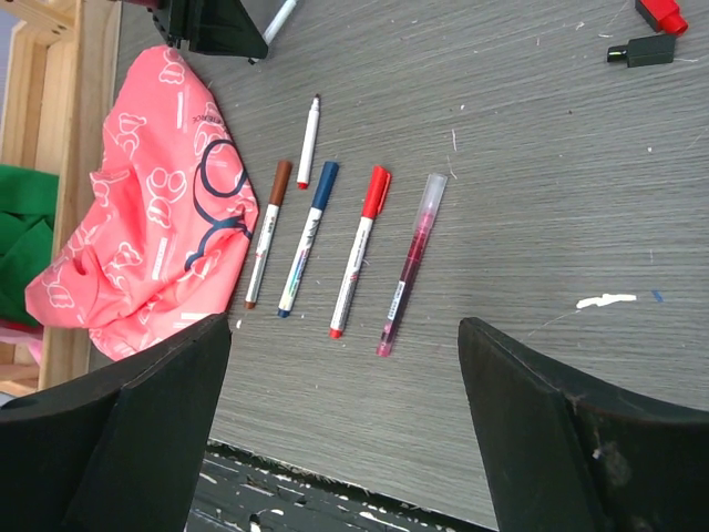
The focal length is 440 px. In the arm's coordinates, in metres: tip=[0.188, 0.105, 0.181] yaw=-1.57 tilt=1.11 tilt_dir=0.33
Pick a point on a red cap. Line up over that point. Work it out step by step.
Red cap: pixel (380, 182)
Going straight down, the gripper lands at: (486, 328)
Error right in the image ≈ -0.074 m
Error up in the image ≈ 0.114 m
Image right, in the arm's axes = (cos(yaw), sin(yaw)) = (cos(-1.57), sin(-1.57)) = (0.001, -1.000)
Image up, in the arm's axes = (-sin(yaw), cos(yaw)) = (1.000, 0.001)
Move = error right · image right + error up · image up = -0.074 · (0.001, -1.000) + 0.114 · (1.000, 0.001) = (0.114, 0.074) m
Goal = tip + move = (0.188, 0.105) + (0.114, 0.074) = (0.302, 0.179) m
Distance to move = √(0.114² + 0.074²) = 0.136 m
Lined up before moving (within 0.02 m)? 0.136 ≥ 0.02, so no
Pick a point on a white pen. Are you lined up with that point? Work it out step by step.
White pen: pixel (330, 166)
Going straight down, the gripper lands at: (486, 328)
Error right in the image ≈ -0.121 m
Error up in the image ≈ 0.137 m
Image right, in the arm's axes = (cos(yaw), sin(yaw)) = (cos(-1.57), sin(-1.57)) = (0.001, -1.000)
Image up, in the arm's axes = (-sin(yaw), cos(yaw)) = (1.000, 0.001)
Move = error right · image right + error up · image up = -0.121 · (0.001, -1.000) + 0.137 · (1.000, 0.001) = (0.137, 0.121) m
Goal = tip + move = (0.188, 0.105) + (0.137, 0.121) = (0.325, 0.226) m
Distance to move = √(0.137² + 0.121²) = 0.183 m
Lined up (within 0.02 m)? 0.183 ≥ 0.02, so no
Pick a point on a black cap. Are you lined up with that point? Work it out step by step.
Black cap: pixel (648, 50)
Going straight down, the gripper lands at: (486, 328)
Error right in the image ≈ 0.105 m
Error up in the image ≈ 0.159 m
Image right, in the arm's axes = (cos(yaw), sin(yaw)) = (cos(-1.57), sin(-1.57)) = (0.001, -1.000)
Image up, in the arm's axes = (-sin(yaw), cos(yaw)) = (1.000, 0.001)
Move = error right · image right + error up · image up = 0.105 · (0.001, -1.000) + 0.159 · (1.000, 0.001) = (0.159, -0.105) m
Goal = tip + move = (0.188, 0.105) + (0.159, -0.105) = (0.347, 0.000) m
Distance to move = √(0.159² + (-0.105)²) = 0.191 m
Lined up (within 0.02 m)? 0.191 ≥ 0.02, so no
